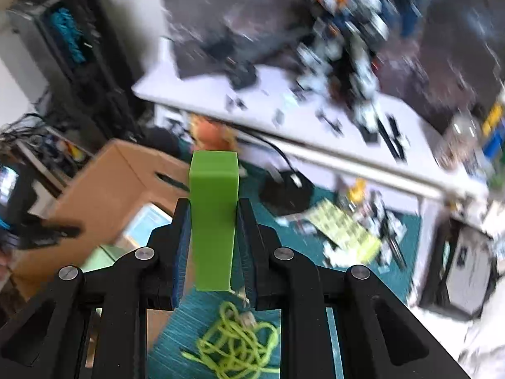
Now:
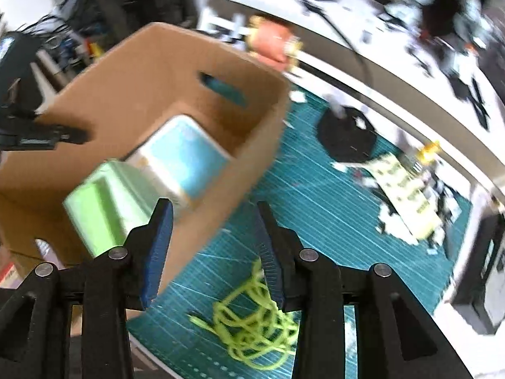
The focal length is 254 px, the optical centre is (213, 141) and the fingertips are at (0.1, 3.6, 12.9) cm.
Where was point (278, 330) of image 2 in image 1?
[250, 354]
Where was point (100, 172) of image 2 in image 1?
[95, 255]
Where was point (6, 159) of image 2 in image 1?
[25, 254]
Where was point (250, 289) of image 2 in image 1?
[222, 326]
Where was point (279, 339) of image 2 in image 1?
[252, 361]
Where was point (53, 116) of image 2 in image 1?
[53, 221]
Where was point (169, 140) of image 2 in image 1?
[144, 225]
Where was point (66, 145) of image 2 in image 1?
[66, 240]
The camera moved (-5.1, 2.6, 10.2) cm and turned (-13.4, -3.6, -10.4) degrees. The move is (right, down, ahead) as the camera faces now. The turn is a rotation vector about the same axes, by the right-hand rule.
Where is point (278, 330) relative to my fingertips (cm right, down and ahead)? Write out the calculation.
Match in image 1: (250, 354)
Lens distortion: too large to triangulate
Depth ≈ 22.6 cm
Right of the camera ≈ 7.6 cm
Down from the camera ≈ 21.8 cm
From the fingertips = (right, down, depth) - fingertips = (7.6, 21.8, 22.6) - (0.1, 3.6, 12.9) = (7.5, 18.2, 9.7) cm
If I closed now, would that point be between the fingertips? no
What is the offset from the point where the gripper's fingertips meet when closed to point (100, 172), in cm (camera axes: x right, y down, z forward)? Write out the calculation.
Match in image 1: (95, 255)
Lens distortion: too large to triangulate
Depth ≈ 25.4 cm
Right of the camera ≈ -12.2 cm
Down from the camera ≈ 3.4 cm
From the fingertips = (right, down, depth) - fingertips = (-12.2, 3.4, 25.4) - (0.1, 3.6, 12.9) = (-12.3, -0.2, 12.5) cm
If I closed now, would that point be between the fingertips? no
